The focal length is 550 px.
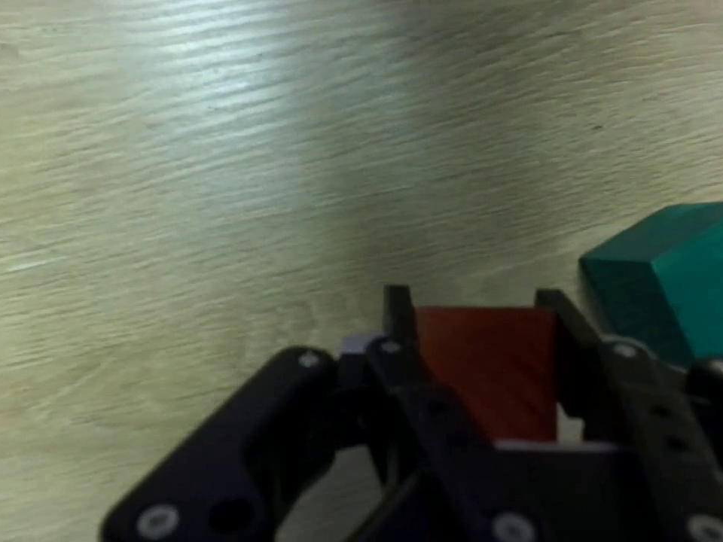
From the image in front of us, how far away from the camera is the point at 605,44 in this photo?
24.7 cm

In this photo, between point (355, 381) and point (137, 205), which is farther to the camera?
point (137, 205)

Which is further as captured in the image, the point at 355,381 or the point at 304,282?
the point at 304,282

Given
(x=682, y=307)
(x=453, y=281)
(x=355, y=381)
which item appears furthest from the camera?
(x=453, y=281)

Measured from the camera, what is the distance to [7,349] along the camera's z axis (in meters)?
0.22

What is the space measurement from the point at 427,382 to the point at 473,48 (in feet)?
0.59

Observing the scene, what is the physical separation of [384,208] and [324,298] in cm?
4.6

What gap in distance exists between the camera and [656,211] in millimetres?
254

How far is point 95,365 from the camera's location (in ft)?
0.73

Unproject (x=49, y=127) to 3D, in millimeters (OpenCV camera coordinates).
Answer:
(-121, -56, 216)

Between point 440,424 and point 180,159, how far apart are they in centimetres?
17.2

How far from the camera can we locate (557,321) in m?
0.15

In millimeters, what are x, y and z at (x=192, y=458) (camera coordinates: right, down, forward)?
(-28, 31, 90)

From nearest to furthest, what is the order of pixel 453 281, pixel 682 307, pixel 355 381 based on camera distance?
pixel 355 381 → pixel 682 307 → pixel 453 281

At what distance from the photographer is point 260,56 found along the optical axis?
0.741 ft

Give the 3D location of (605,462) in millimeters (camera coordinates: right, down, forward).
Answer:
(41, 32, 93)

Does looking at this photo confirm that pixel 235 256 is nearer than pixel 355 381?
No

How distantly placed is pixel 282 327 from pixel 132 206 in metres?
0.08

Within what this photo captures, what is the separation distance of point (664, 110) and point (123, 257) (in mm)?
246

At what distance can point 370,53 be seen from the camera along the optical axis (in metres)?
0.23

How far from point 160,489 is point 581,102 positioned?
23.5cm

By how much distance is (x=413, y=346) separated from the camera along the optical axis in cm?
12.9

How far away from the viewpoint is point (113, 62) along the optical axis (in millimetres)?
218
